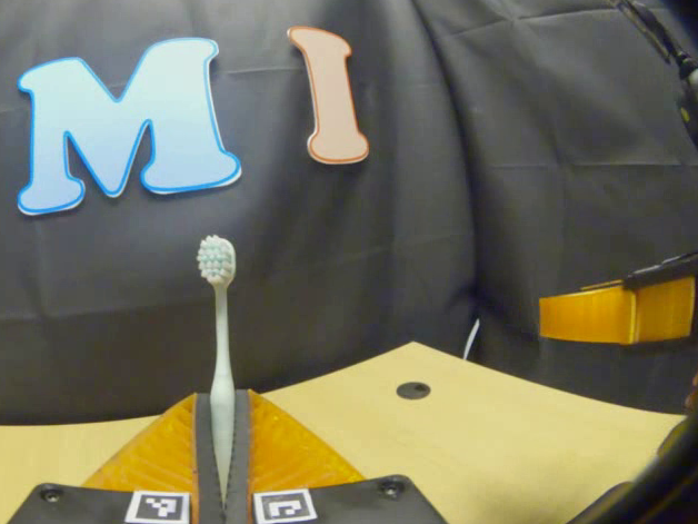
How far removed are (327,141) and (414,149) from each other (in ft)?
0.817

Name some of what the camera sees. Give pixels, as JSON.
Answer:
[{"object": "pale green toothbrush", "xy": [220, 348]}, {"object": "wooden table", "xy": [508, 460]}]

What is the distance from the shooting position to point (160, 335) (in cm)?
53.6

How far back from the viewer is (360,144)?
73.4 cm

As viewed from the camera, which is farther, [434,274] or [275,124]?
[434,274]

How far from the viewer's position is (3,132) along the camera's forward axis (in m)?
0.342

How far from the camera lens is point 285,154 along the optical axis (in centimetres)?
63.4

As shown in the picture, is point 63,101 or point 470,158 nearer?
point 63,101

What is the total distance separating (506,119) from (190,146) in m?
0.762

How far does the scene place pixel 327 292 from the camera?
70.9 cm

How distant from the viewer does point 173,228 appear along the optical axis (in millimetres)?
533

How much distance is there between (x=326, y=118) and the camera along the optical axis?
2.234ft

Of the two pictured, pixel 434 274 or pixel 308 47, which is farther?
pixel 434 274

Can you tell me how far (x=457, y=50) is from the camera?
812 millimetres

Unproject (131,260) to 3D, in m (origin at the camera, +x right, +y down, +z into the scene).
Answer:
(-0.349, 0.003, 0.498)

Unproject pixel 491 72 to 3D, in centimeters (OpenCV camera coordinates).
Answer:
(43.4, -52.5, 77.1)

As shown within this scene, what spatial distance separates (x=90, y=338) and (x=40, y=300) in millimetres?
115

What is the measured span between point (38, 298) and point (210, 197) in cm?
36.5
